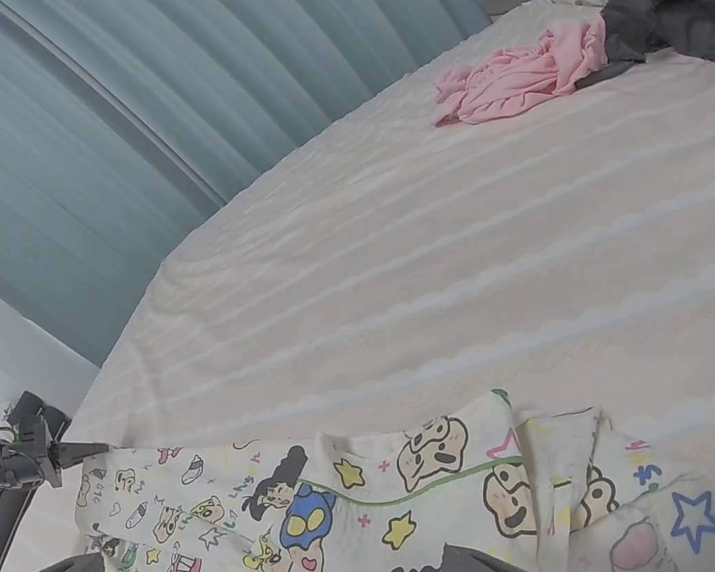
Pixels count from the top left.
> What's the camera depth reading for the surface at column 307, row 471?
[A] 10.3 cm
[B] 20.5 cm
B
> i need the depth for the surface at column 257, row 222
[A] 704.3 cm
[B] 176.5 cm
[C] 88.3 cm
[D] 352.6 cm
C
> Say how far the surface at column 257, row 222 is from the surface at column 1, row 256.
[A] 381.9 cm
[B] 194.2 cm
B
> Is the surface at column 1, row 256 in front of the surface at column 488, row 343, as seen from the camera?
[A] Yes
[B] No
B
